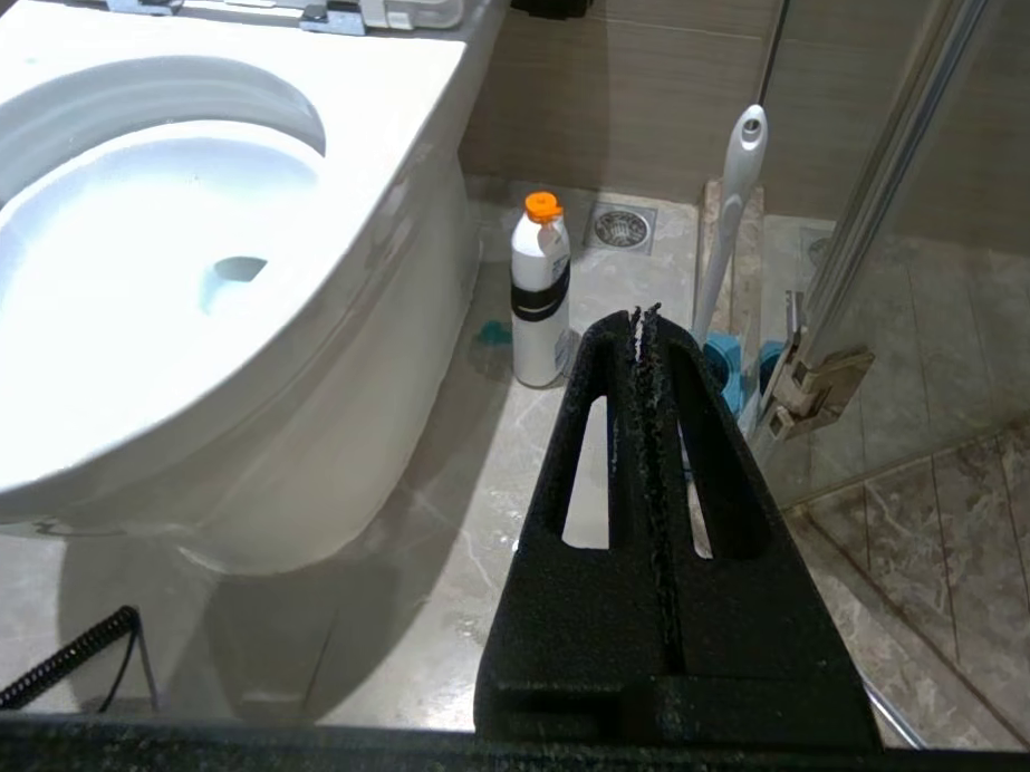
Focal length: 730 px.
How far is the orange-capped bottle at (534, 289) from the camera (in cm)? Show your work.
Physical span ≈ 6.5 cm
Edges: (510, 290), (569, 288)
Apparent span = √((569 − 510)² + (290 − 288)²) = 59 px
Distance from the camera = focal length × physical span ÷ apparent span = 730 × 6.5 ÷ 59 = 80.4 cm
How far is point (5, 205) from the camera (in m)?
0.58
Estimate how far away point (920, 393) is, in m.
0.63
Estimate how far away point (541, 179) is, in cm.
109.4
